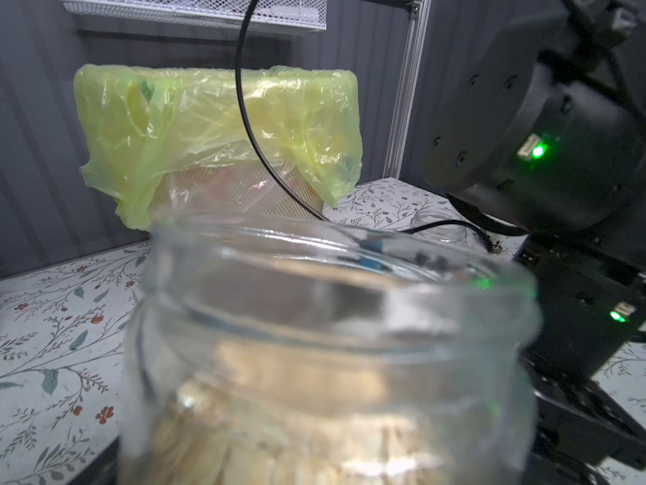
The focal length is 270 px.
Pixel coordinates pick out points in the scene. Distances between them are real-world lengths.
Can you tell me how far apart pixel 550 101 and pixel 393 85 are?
83.8cm

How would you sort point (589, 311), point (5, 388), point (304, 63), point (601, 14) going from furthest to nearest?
point (304, 63) → point (5, 388) → point (589, 311) → point (601, 14)

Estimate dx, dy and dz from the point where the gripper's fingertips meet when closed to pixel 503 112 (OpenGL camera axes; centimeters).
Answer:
(6.7, 9.1, -0.1)

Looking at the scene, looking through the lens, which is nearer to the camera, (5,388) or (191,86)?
(191,86)

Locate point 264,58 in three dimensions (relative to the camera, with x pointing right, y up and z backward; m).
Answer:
(-0.127, 0.365, -0.567)

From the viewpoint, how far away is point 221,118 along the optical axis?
0.653 ft

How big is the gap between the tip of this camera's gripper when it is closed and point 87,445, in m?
0.296

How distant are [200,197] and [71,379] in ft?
0.870

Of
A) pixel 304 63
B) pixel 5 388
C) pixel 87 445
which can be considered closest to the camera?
pixel 87 445

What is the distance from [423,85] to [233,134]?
77.5 cm

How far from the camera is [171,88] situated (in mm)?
184

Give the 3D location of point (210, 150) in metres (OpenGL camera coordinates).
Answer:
(-0.089, 0.068, -0.208)

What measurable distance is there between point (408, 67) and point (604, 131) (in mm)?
841

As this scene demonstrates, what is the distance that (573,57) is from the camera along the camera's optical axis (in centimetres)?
9.3

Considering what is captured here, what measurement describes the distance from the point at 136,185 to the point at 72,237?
420 mm

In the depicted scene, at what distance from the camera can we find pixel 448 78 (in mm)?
745

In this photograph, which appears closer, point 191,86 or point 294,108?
point 191,86

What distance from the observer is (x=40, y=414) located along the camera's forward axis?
0.852ft

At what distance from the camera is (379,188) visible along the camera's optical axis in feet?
2.715

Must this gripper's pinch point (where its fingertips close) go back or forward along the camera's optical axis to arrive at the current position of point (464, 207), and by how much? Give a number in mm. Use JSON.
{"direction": "forward", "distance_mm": 23}

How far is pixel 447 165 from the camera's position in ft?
0.372

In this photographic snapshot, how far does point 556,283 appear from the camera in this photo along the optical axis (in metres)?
0.131

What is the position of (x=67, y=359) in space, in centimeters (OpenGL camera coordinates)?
(-31.6, -13.5, -31.0)

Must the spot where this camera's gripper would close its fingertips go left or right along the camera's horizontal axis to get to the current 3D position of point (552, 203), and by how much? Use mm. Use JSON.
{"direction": "right", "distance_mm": 91}

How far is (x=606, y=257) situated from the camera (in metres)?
0.120

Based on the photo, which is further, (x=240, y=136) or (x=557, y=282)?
(x=240, y=136)

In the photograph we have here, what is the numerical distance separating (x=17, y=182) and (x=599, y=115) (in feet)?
2.210
